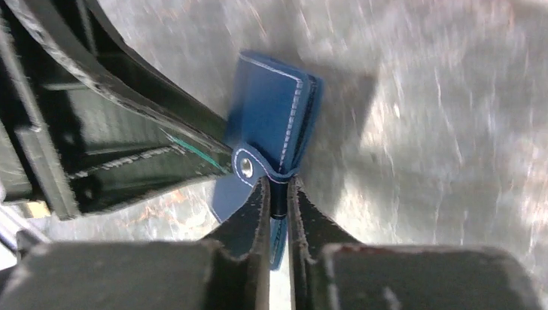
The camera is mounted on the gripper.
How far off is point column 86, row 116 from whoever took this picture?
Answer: The depth is 14cm.
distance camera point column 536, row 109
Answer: That's 12cm.
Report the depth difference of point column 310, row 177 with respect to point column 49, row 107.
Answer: Looks like 5cm.
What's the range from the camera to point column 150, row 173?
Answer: I'd estimate 16cm.
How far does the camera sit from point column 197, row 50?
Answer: Maybe 22cm.
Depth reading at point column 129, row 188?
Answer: About 16cm from the camera.
